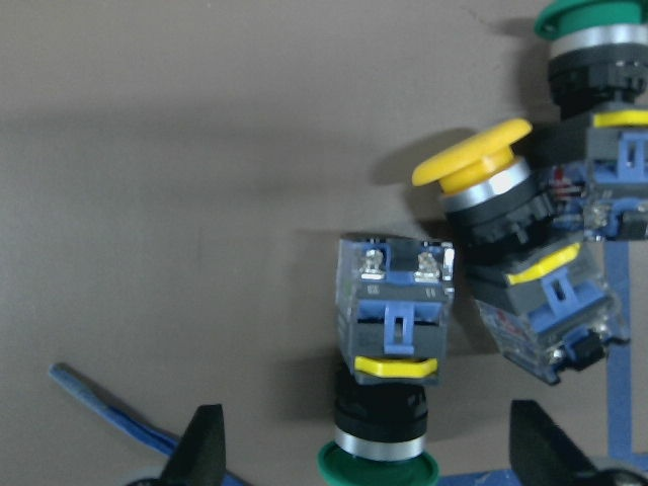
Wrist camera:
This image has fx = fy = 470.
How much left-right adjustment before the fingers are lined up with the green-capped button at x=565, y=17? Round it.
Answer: 6 cm right
